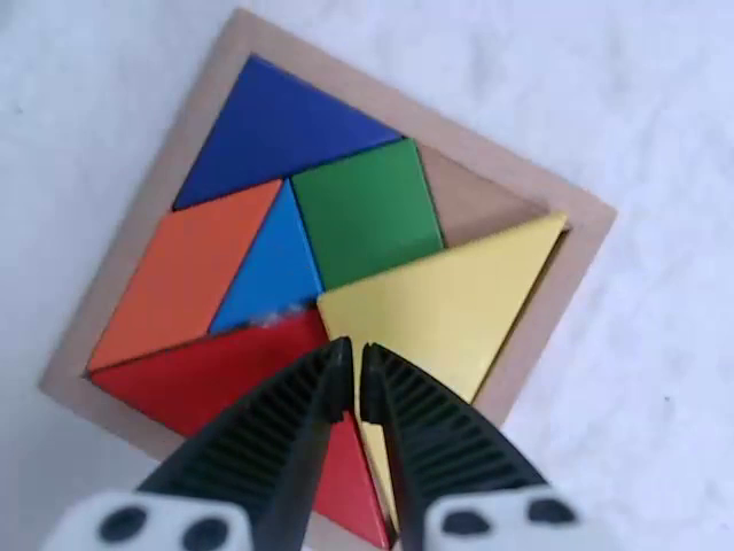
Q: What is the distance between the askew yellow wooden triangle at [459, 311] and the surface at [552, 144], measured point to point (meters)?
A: 0.059 meters.
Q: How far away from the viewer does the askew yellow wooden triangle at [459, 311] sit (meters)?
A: 0.145 meters.
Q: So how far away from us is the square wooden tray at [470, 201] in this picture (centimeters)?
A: 14.5 centimeters.
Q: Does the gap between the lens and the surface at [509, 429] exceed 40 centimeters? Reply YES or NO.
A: NO.
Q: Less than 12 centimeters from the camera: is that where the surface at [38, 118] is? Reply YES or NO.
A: NO.
